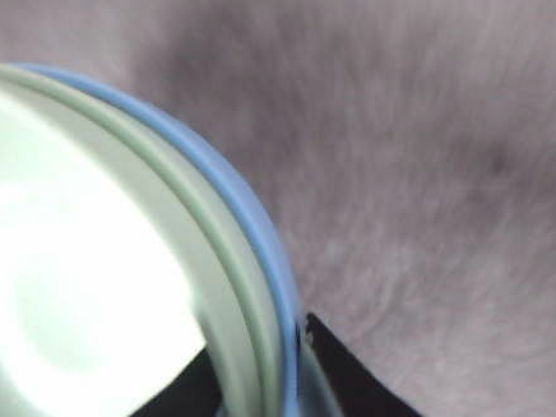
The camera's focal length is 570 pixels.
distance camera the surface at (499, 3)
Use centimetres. Roughly 17.0 cm
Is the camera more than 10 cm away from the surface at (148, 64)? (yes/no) Yes
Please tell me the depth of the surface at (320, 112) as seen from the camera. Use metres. Roughly 0.193 m
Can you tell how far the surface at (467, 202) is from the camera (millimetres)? Roughly 175 mm
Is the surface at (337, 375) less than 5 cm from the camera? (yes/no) No
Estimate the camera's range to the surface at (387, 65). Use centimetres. Roughly 18.4 cm
